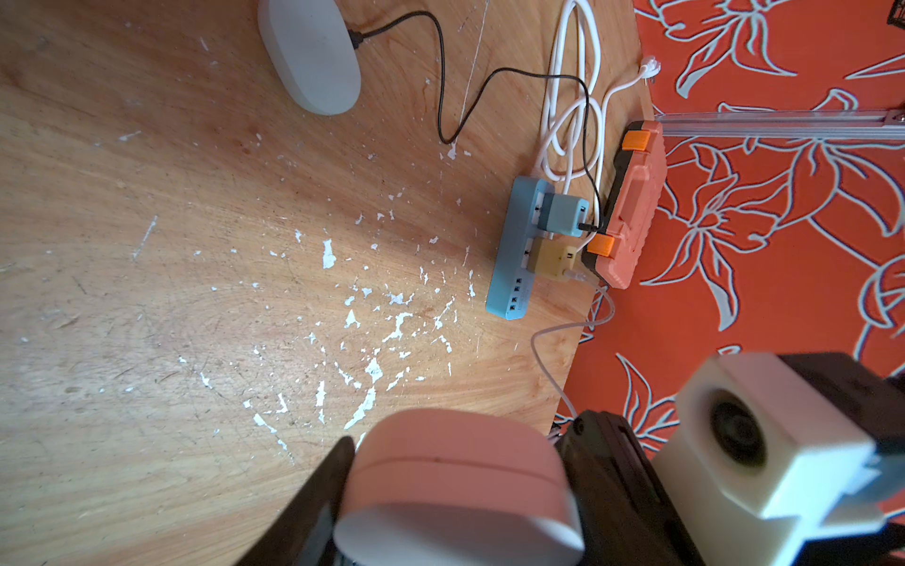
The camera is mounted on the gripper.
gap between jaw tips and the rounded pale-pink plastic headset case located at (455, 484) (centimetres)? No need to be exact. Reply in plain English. The Euclidean distance from the gripper fingertips to the rounded pale-pink plastic headset case located at (455, 484) is 3 centimetres.
